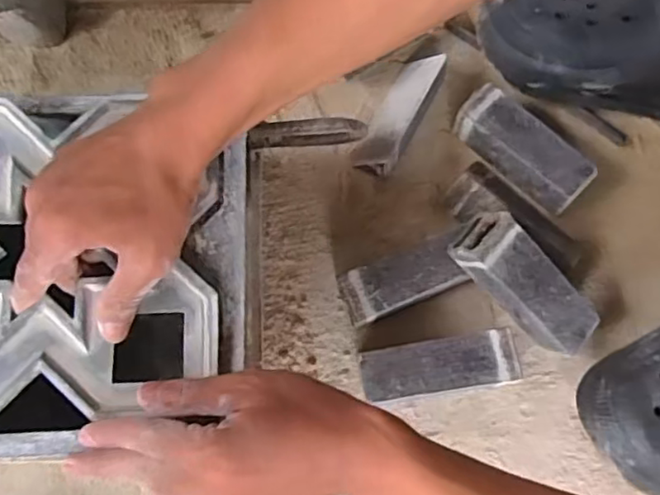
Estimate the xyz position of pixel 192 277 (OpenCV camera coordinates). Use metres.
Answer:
(-0.082, 0.018, 0.374)

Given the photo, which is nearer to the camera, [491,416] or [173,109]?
[173,109]

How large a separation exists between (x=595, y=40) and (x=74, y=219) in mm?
418

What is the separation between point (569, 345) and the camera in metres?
0.46

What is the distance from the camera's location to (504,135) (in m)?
0.51

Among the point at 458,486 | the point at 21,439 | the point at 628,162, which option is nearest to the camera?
the point at 458,486

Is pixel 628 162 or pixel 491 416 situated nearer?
pixel 491 416

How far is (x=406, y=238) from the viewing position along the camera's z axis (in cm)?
52.4

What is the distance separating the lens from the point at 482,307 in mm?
501

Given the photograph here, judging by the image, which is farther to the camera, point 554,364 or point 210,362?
point 554,364

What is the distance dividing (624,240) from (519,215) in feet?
0.32

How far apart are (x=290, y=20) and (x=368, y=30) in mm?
40

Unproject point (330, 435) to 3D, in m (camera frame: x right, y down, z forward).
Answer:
(0.000, 0.096, 0.318)

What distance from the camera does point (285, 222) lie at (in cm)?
53.4

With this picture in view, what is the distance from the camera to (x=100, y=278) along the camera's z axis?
0.37 metres

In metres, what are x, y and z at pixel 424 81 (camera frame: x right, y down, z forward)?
(0.080, -0.139, 0.524)

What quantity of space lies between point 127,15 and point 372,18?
35.3 centimetres

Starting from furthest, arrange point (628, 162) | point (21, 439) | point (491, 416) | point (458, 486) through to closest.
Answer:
1. point (628, 162)
2. point (491, 416)
3. point (21, 439)
4. point (458, 486)

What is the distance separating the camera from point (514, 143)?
50.3 centimetres

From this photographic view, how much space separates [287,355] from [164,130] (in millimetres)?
233

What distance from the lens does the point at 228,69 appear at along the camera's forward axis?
31.5 centimetres

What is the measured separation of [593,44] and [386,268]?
0.814 feet

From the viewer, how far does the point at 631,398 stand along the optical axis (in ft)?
1.36
